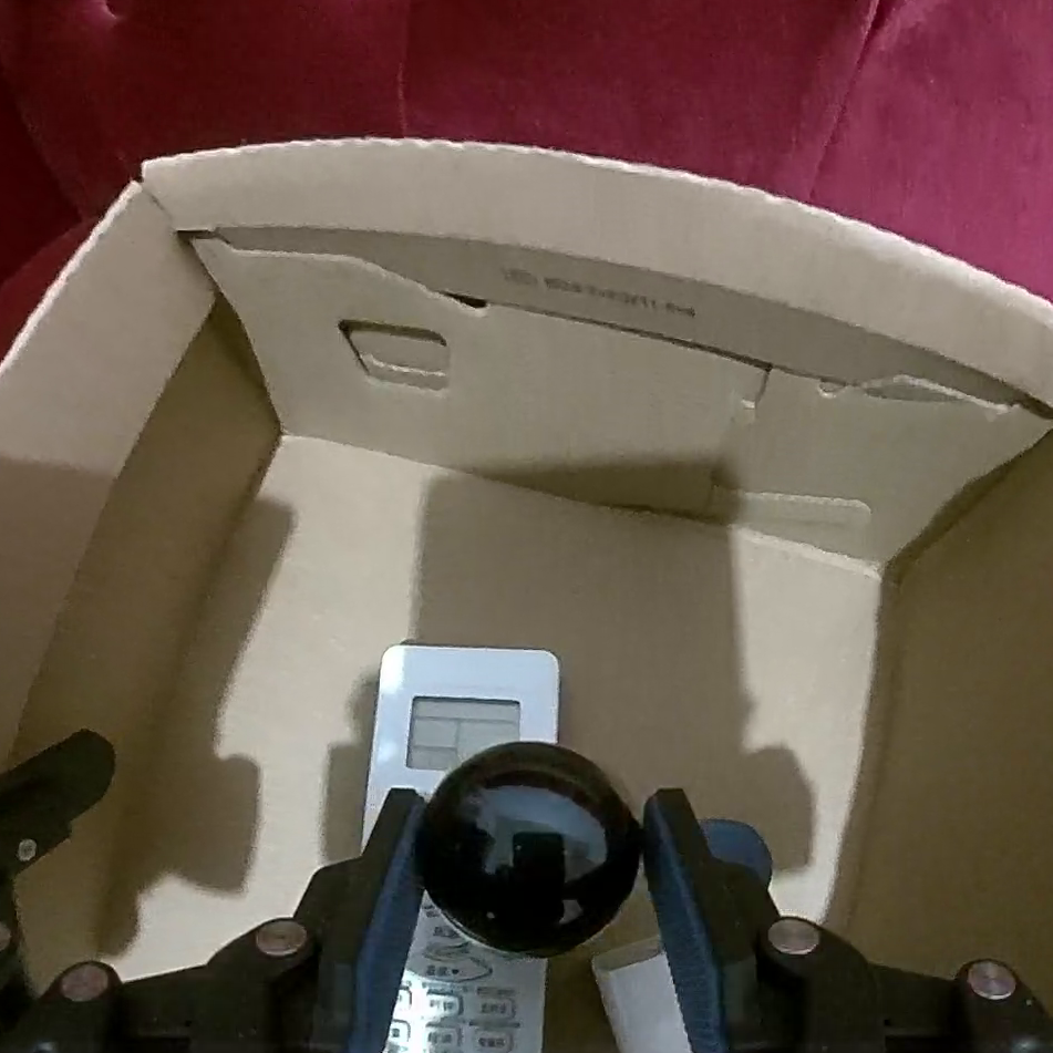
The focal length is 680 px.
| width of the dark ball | 0.036 metres |
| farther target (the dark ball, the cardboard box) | the cardboard box |
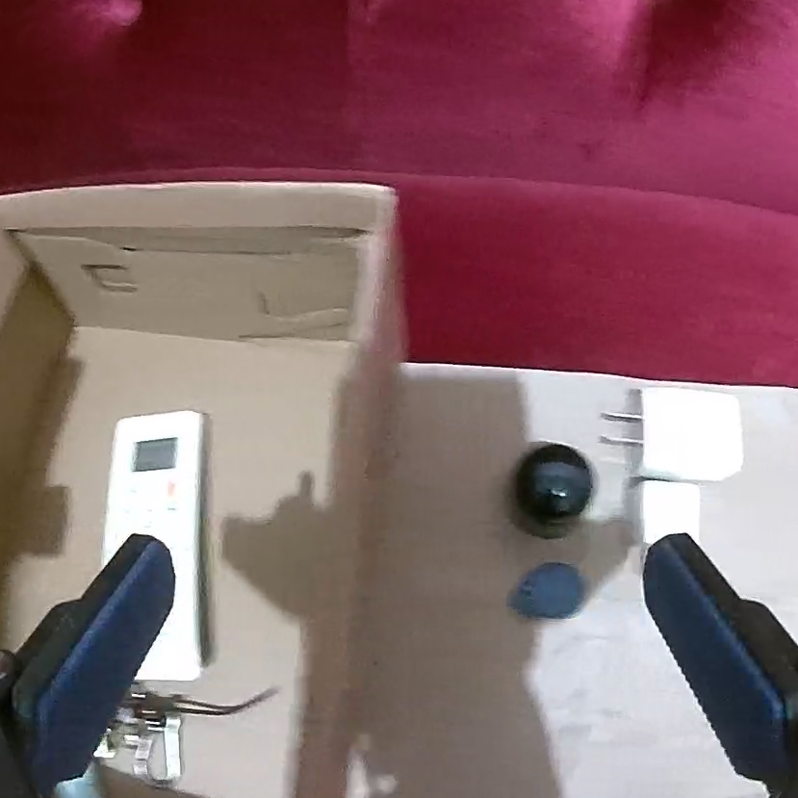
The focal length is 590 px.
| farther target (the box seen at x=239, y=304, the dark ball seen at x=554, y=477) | the box |
